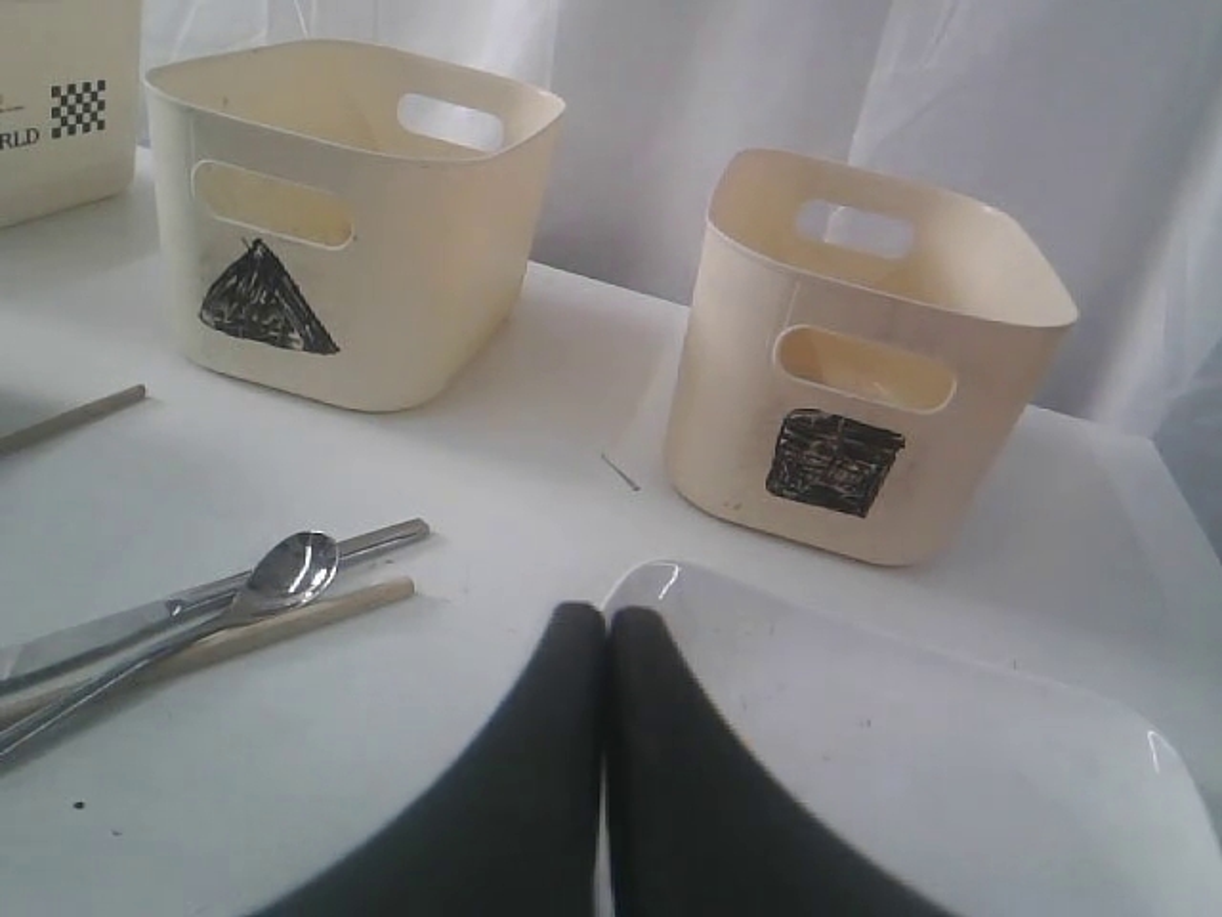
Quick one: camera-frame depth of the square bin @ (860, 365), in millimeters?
That's 447 mm.
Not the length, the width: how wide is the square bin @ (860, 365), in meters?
Around 0.150 m, I'd say.
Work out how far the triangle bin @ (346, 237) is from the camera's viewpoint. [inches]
Around 18.7 in.
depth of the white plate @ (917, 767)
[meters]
0.373 m.
